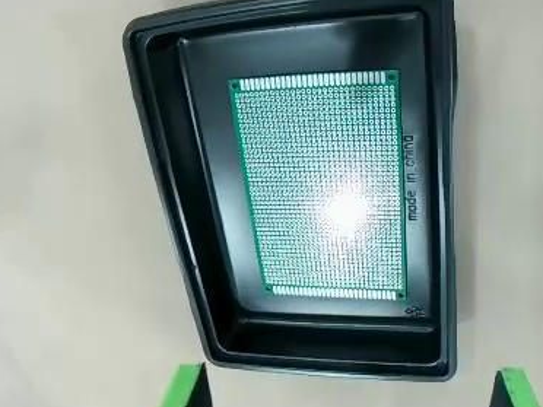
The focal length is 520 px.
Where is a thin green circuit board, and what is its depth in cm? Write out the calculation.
Location: (318, 134)
Opposite edges: (247, 191), (400, 184)
Span in pixels = sqrt((400 - 247)^2 + (191 - 184)^2) = 153 px
Actual span ≈ 7.7 cm
Distance from the camera = focal length * actual span / span in pixels = 520 * 7.7 / 153 = 26.2 cm
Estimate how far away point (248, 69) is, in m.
0.23
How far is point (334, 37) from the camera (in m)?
0.22
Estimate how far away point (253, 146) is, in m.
0.25
